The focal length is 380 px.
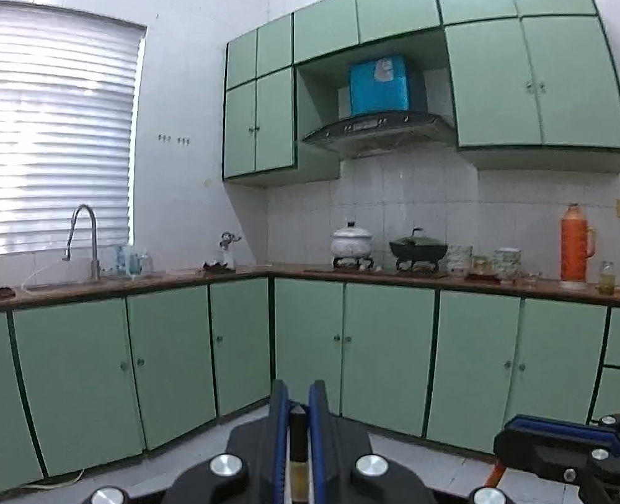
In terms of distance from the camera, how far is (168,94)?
212.2 centimetres

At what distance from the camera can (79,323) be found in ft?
3.961

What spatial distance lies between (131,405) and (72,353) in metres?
0.348

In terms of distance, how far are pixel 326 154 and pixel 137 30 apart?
4.750 ft

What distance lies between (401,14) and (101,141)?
5.566 feet

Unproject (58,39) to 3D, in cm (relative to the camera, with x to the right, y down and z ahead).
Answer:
(-134.1, -122.8, 151.9)

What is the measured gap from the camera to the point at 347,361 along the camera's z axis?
1784mm

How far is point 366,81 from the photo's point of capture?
1.947 metres

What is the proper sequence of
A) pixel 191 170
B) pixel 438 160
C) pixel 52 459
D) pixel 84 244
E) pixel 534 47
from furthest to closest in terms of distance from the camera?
1. pixel 191 170
2. pixel 438 160
3. pixel 84 244
4. pixel 534 47
5. pixel 52 459

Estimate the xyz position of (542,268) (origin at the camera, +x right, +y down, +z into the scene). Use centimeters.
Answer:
(117.2, 4.7, 167.5)

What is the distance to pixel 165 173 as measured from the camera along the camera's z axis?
2137mm

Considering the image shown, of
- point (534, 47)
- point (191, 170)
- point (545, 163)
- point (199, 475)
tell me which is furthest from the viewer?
point (191, 170)

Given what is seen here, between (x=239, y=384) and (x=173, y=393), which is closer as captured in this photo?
(x=173, y=393)

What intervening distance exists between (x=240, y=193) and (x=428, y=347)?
168.2 centimetres

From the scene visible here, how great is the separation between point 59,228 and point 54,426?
3.256 feet

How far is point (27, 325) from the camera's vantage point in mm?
1055

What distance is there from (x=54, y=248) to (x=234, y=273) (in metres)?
0.954

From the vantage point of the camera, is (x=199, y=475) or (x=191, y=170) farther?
(x=191, y=170)

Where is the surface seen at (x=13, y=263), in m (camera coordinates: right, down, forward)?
(-1.406, 0.007, 1.423)

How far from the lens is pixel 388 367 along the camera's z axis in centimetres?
164.2

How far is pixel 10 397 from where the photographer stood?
0.971 m

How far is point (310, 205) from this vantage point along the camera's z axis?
102.27 inches

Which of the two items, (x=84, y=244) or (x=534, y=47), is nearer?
(x=534, y=47)
